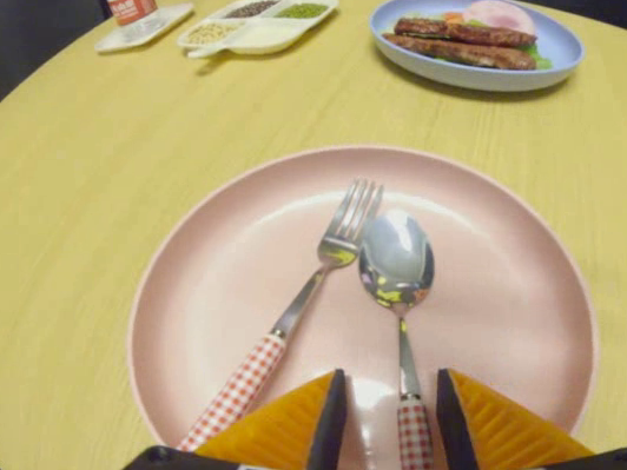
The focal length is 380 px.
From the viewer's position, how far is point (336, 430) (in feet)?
0.373

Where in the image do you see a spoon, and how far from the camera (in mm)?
(397, 278), 169 mm

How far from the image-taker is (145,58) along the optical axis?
37.6 centimetres

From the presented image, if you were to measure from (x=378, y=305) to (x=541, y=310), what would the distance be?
0.075m

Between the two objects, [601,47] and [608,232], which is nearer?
[608,232]

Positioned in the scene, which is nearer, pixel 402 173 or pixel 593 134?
pixel 402 173

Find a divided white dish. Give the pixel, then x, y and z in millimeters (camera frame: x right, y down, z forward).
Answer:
[261, 25], at (-70, -248, 342)

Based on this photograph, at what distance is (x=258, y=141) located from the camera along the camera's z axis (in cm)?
25.8

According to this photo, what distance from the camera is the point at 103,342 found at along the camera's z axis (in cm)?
18.4

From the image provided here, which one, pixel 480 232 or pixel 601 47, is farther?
pixel 601 47

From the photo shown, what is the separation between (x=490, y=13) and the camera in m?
0.308

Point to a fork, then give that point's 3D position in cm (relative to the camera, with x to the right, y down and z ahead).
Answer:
(303, 300), at (-0.5, 3.5, 17.3)

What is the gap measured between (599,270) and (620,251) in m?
0.024

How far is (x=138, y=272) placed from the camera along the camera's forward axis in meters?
0.209

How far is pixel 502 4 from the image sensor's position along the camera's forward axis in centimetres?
30.8

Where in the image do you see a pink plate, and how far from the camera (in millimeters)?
[232, 252], 197 millimeters

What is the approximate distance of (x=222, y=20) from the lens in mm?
362

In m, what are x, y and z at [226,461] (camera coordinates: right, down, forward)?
(-0.027, 0.067, 0.080)

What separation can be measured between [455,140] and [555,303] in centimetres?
14.4

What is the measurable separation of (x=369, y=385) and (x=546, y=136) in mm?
225

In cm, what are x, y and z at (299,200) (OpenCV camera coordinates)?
(-0.8, -2.1, 20.7)
